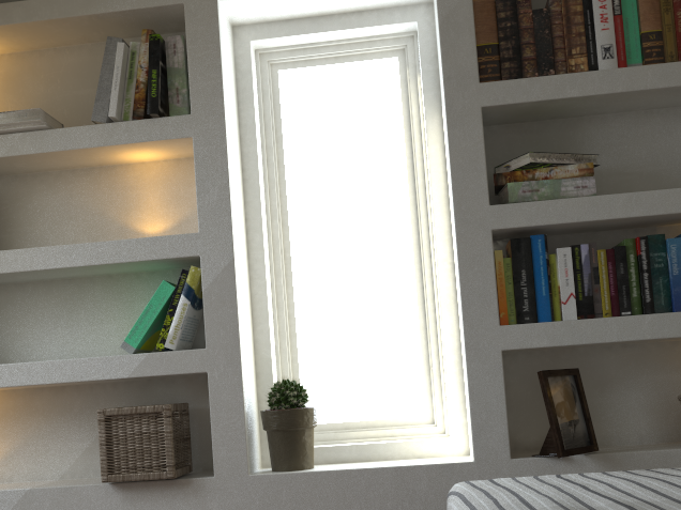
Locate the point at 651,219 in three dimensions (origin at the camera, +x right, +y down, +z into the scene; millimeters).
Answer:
(829, -92, 2558)

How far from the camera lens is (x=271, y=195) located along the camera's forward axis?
2885 mm

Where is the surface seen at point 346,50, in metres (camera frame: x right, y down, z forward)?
(0.02, -0.62, 2.92)

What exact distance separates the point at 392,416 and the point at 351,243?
0.55m

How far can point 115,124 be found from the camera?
266 cm

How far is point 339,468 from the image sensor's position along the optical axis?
2.49 metres

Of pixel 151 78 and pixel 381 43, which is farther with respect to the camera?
pixel 381 43

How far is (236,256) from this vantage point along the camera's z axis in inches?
102

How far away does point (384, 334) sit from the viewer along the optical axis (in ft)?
9.42

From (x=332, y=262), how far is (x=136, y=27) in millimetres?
909

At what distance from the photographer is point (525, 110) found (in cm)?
264

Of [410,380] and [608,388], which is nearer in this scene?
[608,388]

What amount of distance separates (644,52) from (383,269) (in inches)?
37.1

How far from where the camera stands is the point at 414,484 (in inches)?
96.4

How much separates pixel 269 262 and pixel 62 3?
94cm

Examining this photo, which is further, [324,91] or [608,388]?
[324,91]

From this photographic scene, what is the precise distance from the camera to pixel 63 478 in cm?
274

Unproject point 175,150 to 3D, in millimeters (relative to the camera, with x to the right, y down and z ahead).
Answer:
(-481, -303, 2751)

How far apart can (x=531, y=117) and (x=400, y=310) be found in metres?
0.68

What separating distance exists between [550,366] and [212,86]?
4.03ft

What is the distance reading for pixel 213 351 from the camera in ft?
8.35
